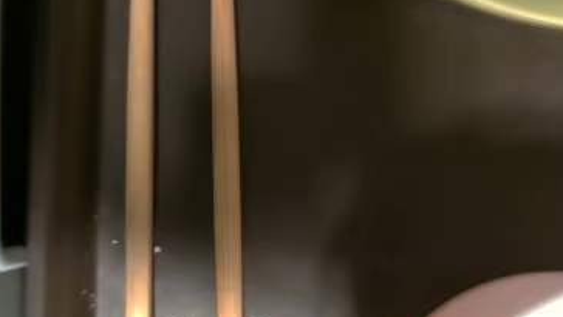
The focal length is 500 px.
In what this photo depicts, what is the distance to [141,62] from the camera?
0.14m

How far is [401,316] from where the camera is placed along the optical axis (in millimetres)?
149

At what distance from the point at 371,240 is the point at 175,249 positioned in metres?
0.06

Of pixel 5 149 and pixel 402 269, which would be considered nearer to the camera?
pixel 5 149

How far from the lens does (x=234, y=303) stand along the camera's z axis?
5.66 inches

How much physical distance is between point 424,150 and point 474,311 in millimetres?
45

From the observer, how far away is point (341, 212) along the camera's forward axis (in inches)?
5.78

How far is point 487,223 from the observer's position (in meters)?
0.15

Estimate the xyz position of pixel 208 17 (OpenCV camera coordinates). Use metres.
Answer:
(-0.021, -0.040, 0.142)

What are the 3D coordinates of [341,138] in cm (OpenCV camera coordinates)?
(1.6, -0.6, 14.7)

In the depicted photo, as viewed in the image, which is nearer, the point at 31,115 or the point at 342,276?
the point at 31,115

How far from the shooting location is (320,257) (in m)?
0.15

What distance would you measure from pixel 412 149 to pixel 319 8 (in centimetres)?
4.8

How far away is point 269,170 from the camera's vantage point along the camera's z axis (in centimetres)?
14.5

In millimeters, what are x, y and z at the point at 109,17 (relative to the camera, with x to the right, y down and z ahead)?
(-49, -40, 139)

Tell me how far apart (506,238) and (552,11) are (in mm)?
62

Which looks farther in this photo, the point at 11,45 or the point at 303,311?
the point at 303,311

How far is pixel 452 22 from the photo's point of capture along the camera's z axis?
5.86 inches

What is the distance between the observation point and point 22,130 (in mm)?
124

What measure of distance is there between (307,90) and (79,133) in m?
0.07

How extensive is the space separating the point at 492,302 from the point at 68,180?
0.387 ft
